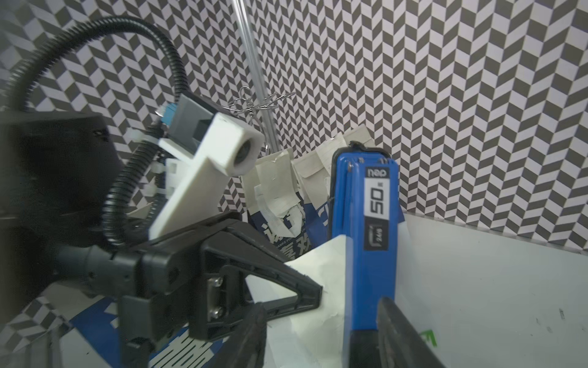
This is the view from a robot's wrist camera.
When the spot at (142, 304) and the spot at (89, 89) are compared by camera distance, the farther is the spot at (89, 89).
From the viewpoint of this photo, the spot at (326, 68) is 22.6 inches away.
Of the pair the spot at (159, 270) and the spot at (164, 206), the one farther out is the spot at (164, 206).
The estimated depth of the spot at (116, 234) from the camera is 4.6 inches.
In this image, the depth of the spot at (263, 274) is roughly 5.2 inches.
The distance from the spot at (89, 89) to the spot at (263, 274) is 24.7 inches.
